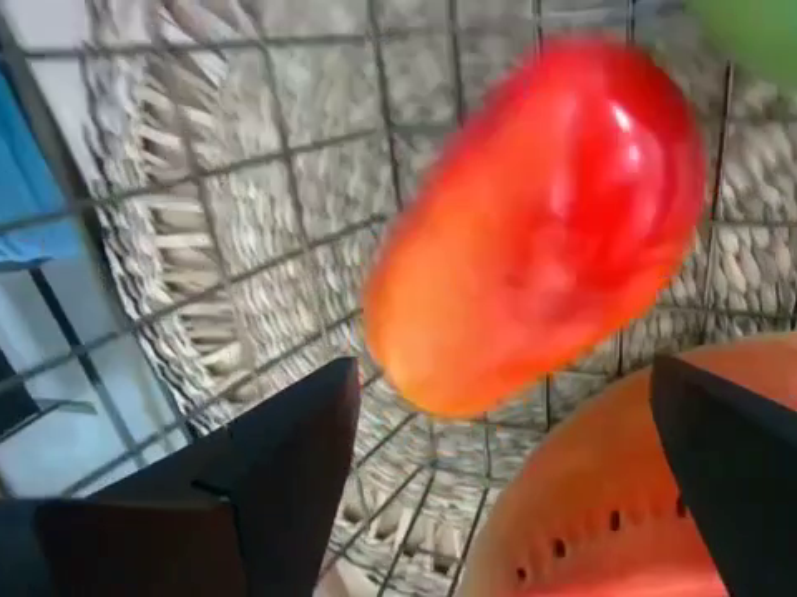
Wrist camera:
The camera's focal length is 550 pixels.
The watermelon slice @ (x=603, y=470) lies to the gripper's right.
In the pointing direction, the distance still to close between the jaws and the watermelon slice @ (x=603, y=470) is 1.5 cm.
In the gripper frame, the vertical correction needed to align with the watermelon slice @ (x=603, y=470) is 3.2 cm down.
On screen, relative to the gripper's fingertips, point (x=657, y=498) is lower.
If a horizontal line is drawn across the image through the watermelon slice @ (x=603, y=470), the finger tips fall above it.
